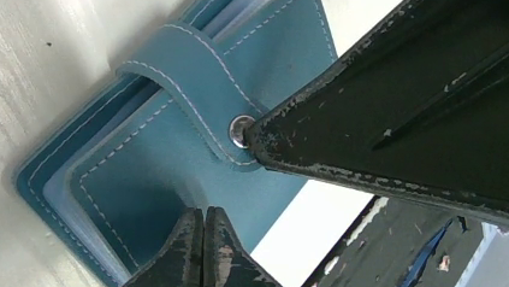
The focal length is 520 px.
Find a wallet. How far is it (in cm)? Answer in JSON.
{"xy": [143, 159], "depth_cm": 13.6}
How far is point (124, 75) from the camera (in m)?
0.145
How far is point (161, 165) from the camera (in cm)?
14.1
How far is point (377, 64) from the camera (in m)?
0.132
